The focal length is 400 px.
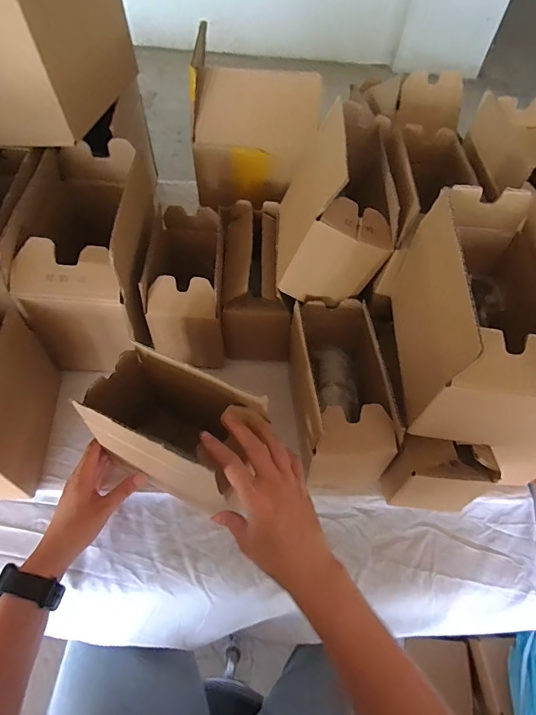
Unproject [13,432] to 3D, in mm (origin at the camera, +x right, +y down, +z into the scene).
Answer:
(-279, 82, 441)

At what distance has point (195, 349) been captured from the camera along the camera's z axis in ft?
1.863

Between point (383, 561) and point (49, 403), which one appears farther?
point (49, 403)

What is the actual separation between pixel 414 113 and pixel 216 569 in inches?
26.52

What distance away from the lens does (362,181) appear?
527 millimetres

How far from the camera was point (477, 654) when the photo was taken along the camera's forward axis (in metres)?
0.848

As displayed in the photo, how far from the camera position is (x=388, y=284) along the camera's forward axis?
478mm

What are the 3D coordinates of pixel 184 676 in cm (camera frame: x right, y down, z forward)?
(-11.1, 42.7, 53.9)

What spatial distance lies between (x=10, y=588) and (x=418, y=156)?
2.193 ft

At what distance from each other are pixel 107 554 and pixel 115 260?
1.117 ft

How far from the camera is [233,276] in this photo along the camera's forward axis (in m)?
0.551

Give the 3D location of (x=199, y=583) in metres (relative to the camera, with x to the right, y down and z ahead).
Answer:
(-0.078, 0.259, 0.461)

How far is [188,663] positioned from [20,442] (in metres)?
0.384

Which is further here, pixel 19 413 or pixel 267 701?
pixel 267 701

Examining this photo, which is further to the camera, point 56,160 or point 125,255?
point 56,160

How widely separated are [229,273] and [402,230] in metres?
0.239

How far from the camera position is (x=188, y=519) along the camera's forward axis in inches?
19.72

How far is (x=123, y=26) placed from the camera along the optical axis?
58.8 centimetres

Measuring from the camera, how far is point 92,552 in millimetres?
478

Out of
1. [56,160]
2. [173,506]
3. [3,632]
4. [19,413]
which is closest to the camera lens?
[3,632]

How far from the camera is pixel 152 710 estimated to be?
48.9 cm

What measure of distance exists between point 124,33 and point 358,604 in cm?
77.5

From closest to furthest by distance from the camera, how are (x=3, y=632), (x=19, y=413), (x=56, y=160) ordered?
(x=3, y=632)
(x=19, y=413)
(x=56, y=160)
